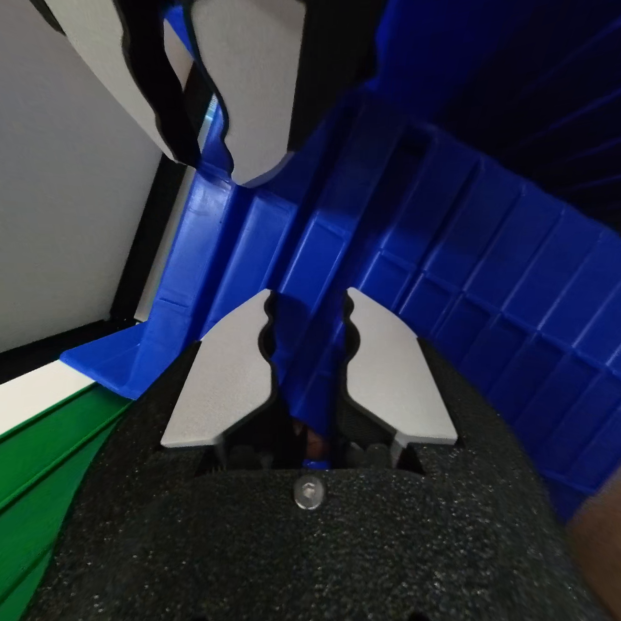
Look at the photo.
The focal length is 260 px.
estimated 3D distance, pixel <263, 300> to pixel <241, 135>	6.2cm.
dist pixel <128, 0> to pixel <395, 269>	14.0cm.
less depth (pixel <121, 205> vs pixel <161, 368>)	Pixel <161, 368>.
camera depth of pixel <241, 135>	9.0cm.
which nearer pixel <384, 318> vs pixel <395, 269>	Pixel <384, 318>.
